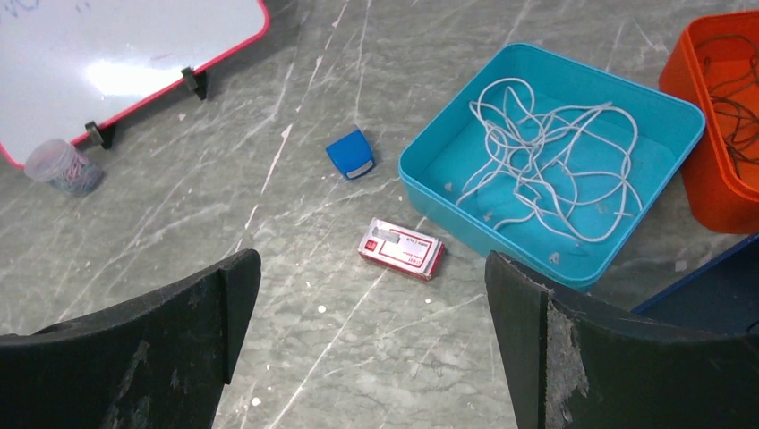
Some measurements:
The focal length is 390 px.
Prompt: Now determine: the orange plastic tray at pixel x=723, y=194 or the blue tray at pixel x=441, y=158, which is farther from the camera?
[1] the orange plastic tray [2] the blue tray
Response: [2]

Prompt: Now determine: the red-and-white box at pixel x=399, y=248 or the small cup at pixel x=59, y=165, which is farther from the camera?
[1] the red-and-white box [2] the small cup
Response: [2]

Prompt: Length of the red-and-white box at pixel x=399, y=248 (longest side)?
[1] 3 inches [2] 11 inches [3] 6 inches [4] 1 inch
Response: [1]

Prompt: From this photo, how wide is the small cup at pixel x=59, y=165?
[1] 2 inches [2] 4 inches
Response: [1]

